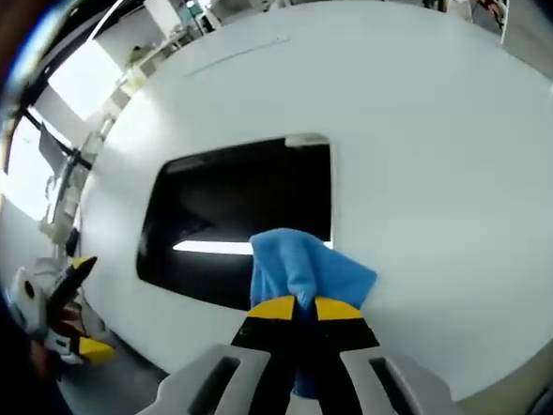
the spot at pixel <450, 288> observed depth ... 3.7 inches.
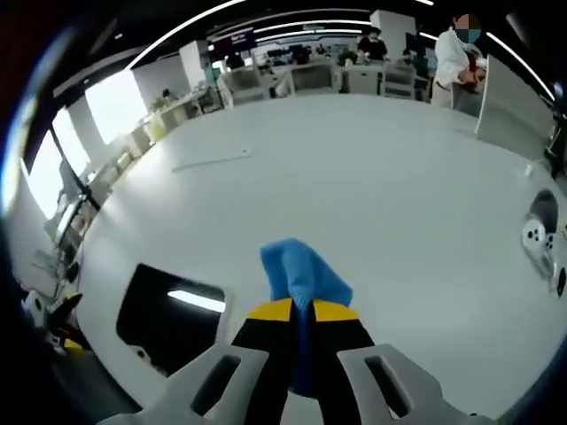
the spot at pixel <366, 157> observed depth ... 14.5 inches.
